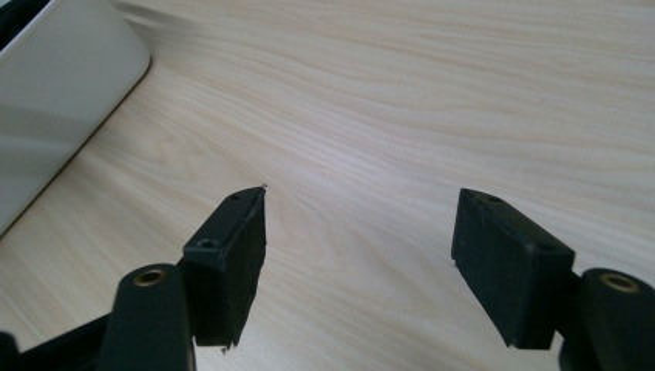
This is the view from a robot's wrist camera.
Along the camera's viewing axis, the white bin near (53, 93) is 27.8 centimeters out.
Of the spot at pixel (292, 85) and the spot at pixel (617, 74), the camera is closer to the spot at pixel (617, 74).
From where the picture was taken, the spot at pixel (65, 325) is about 24.3 centimeters away.
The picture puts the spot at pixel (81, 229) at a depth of 27.9 centimeters.
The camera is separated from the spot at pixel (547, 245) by 6.8 centimeters.
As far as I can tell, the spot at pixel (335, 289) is 20.1 centimeters from the camera.
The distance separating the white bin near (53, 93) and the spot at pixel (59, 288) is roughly 15.9 centimeters.
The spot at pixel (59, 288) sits 25.9 centimeters from the camera.
